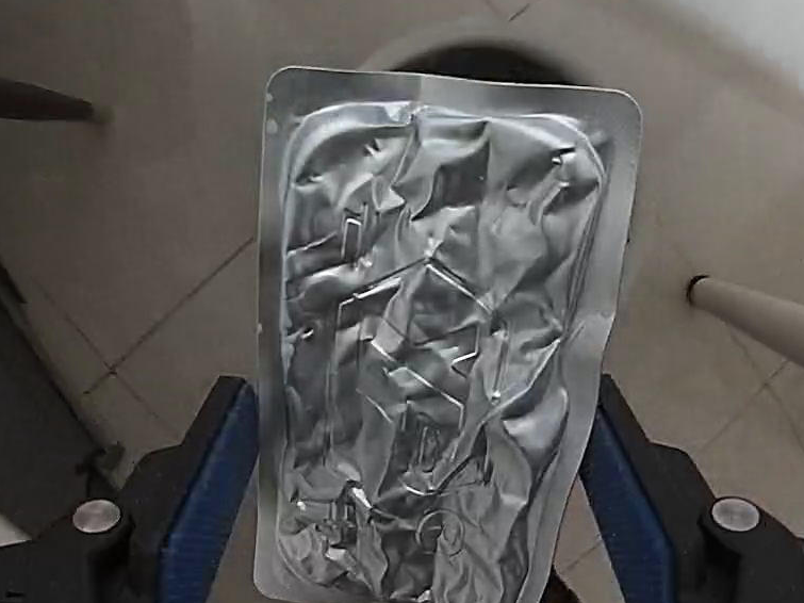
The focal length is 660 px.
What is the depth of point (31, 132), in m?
0.60
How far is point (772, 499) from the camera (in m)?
0.77
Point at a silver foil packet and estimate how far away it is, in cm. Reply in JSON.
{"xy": [439, 225], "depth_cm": 10.8}
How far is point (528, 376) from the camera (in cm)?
10.8
